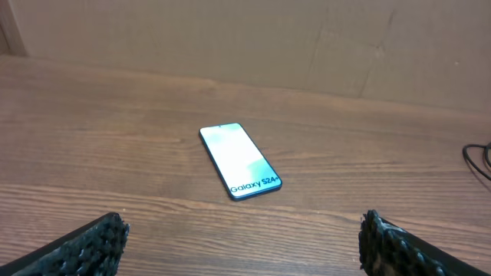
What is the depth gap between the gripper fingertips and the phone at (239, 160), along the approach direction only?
243 millimetres forward.

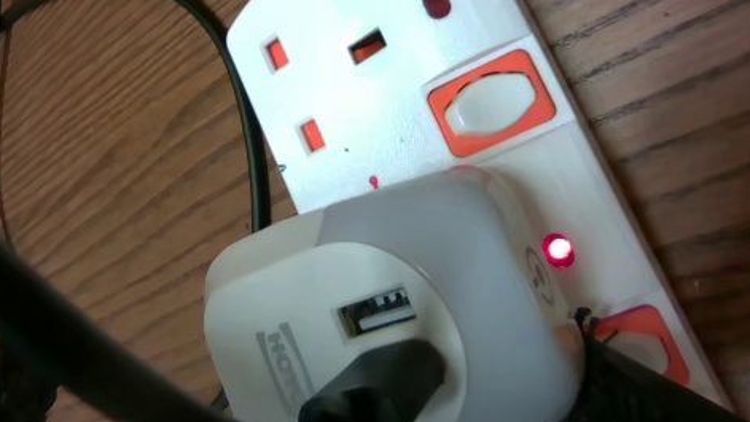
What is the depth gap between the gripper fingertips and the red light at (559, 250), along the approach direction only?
12 millimetres forward.

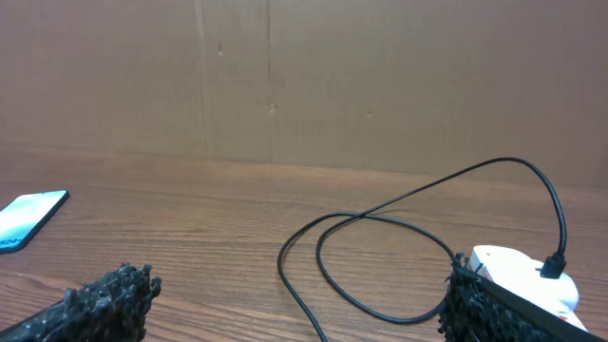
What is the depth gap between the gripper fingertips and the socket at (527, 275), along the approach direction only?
145 millimetres forward.

